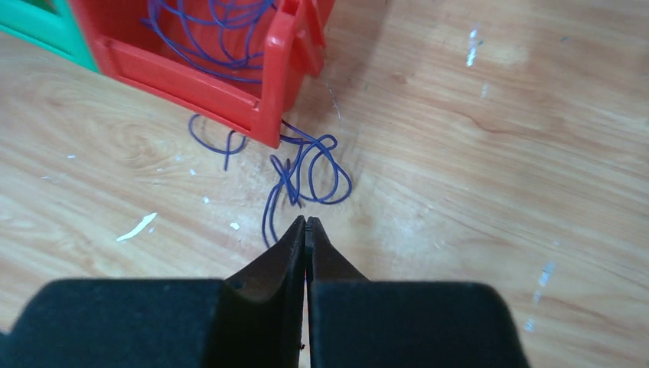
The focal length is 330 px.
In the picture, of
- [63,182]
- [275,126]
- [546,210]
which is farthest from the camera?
[63,182]

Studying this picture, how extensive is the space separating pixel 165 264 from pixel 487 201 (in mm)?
213

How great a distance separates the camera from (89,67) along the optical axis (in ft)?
0.644

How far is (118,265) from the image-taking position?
0.753 feet

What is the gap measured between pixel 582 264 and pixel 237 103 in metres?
0.216

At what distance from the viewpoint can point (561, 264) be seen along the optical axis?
0.190 meters

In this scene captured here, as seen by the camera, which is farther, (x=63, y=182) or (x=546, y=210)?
(x=63, y=182)

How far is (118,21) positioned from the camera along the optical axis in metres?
0.182

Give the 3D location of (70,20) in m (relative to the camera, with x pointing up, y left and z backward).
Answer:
(0.086, 0.133, -0.173)

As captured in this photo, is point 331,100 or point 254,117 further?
point 331,100

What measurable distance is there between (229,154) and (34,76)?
0.540 ft

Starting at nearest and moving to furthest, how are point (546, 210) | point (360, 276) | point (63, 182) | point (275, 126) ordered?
1. point (360, 276)
2. point (275, 126)
3. point (546, 210)
4. point (63, 182)

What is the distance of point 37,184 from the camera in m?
0.240

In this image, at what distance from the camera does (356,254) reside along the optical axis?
0.677 feet

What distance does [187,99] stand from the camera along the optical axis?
0.614 ft

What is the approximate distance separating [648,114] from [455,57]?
4.36 inches

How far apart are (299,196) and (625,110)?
196 millimetres

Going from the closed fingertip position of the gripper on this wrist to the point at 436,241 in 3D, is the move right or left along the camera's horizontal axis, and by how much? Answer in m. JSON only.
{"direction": "right", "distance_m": 0.076}

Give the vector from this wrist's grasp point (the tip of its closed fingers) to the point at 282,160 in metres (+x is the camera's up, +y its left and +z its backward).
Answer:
(0.033, 0.020, -0.065)

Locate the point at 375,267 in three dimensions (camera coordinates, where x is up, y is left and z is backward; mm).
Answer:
(-53, -34, -205)

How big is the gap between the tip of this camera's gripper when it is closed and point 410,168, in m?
0.086

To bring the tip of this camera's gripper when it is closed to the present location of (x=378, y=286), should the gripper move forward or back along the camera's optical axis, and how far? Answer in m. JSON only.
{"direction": "back", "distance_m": 0.116}

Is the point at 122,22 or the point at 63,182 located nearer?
the point at 122,22

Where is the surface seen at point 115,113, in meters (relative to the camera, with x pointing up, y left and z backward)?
(0.049, 0.147, -0.232)

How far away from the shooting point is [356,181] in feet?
0.680

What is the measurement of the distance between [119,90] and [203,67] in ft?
0.221

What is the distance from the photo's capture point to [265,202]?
21.5cm
